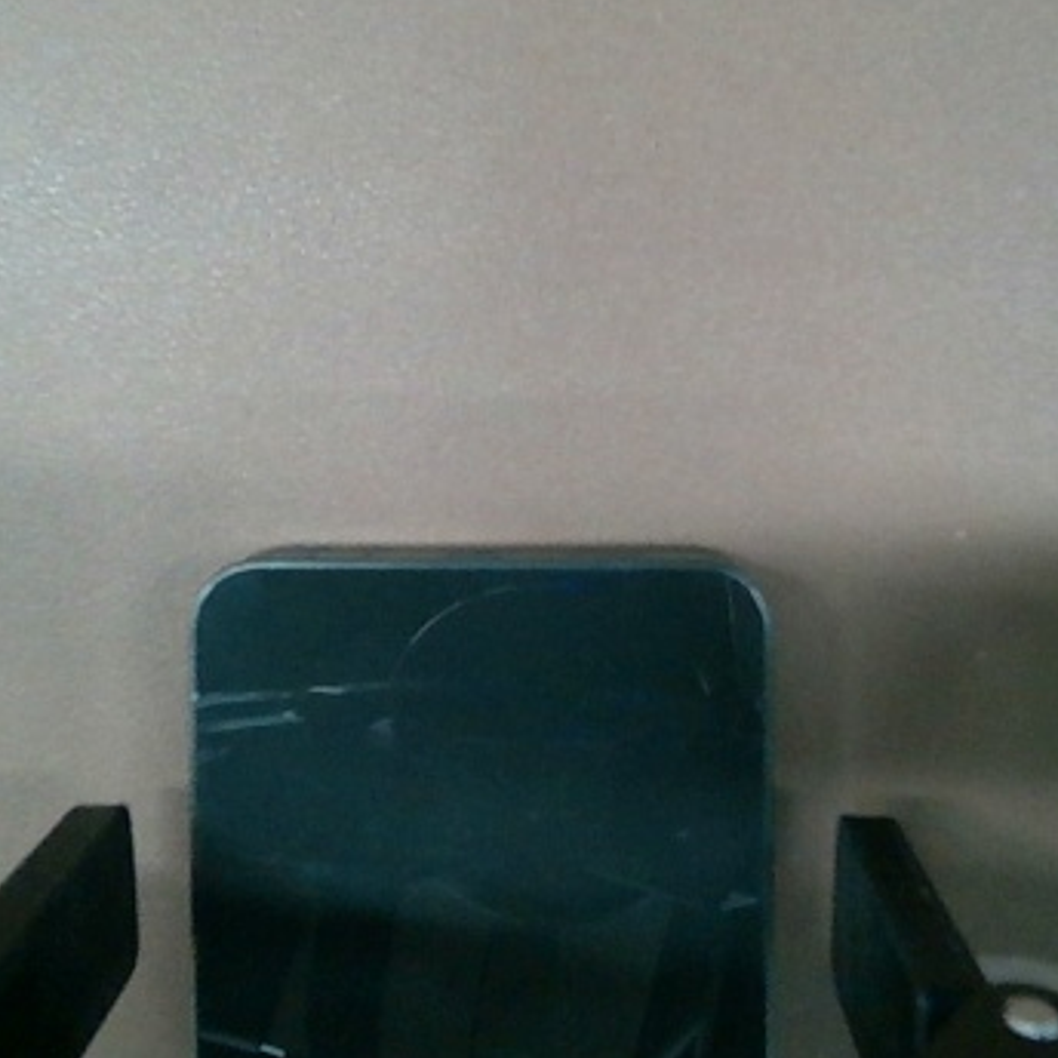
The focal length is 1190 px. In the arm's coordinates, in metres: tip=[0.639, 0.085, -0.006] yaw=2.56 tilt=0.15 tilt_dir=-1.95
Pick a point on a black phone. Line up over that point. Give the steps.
Black phone: pixel (478, 841)
Spot straight below the gripper: (495, 843)
Offset right in the picture: about -0.001 m
Offset up in the picture: about 0.005 m
Picture right, in the arm's axes = (cos(yaw), sin(yaw)) = (cos(2.56), sin(2.56)) = (-0.836, 0.549)
Picture up, in the arm's axes = (-sin(yaw), cos(yaw)) = (-0.549, -0.836)
Move = offset right * picture right + offset up * picture up = -0.001 * (-0.836, 0.549) + 0.005 * (-0.549, -0.836) = (-0.002, -0.005) m
Target = tip + move = (0.639, 0.085) + (-0.002, -0.005) = (0.637, 0.080) m
Distance to move = sqrt((-0.002)^2 + (-0.005)^2) = 0.005 m
Lined up to begin with (within 0.02 m)? 0.005 < 0.02, so yes
